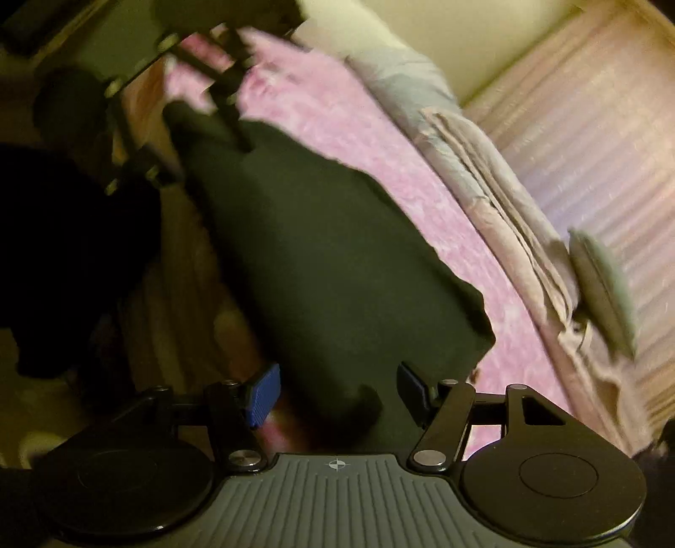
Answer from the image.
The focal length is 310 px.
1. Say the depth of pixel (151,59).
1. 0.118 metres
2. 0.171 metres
1. 0.118 metres
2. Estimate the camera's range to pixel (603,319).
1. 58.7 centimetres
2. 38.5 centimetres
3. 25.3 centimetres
1. 58.7 centimetres
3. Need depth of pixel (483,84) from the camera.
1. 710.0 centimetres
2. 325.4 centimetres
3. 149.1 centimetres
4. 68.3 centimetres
3. 149.1 centimetres
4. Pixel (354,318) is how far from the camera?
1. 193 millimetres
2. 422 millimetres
1. 193 millimetres
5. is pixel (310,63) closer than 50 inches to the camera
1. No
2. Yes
2. Yes
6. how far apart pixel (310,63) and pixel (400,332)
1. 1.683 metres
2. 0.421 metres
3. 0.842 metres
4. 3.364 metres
3. 0.842 metres
